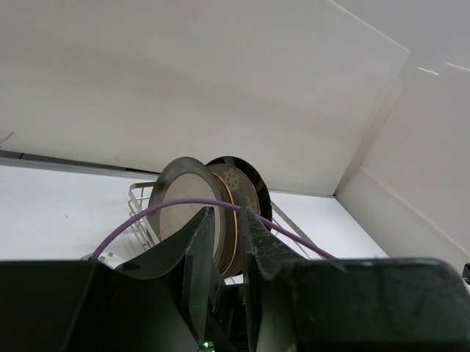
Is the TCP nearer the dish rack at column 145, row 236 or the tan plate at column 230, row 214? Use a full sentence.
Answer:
Between the dish rack and the tan plate at column 230, row 214, my fingertips are closest to the tan plate.
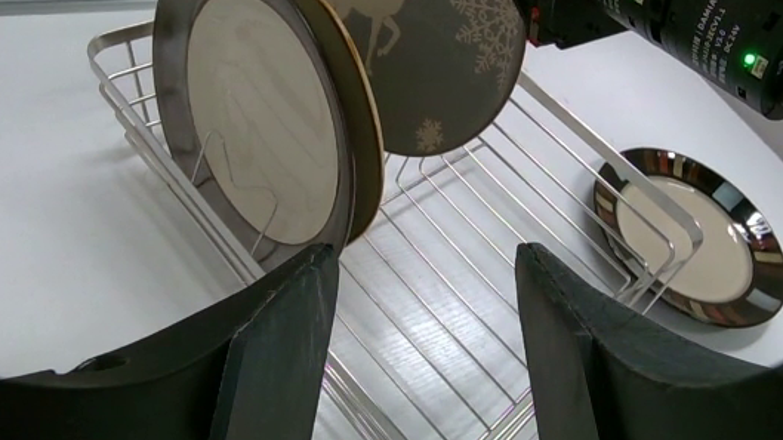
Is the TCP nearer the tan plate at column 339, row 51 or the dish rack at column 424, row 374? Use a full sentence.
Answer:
Between the tan plate at column 339, row 51 and the dish rack, my fingertips are closest to the tan plate.
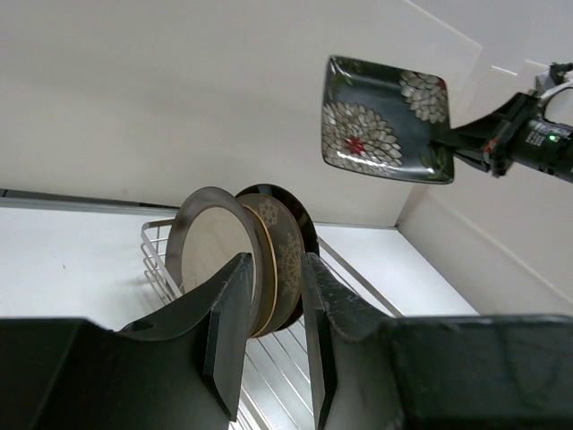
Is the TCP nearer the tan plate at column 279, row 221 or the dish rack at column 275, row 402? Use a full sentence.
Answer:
Between the tan plate at column 279, row 221 and the dish rack, my fingertips are closest to the tan plate.
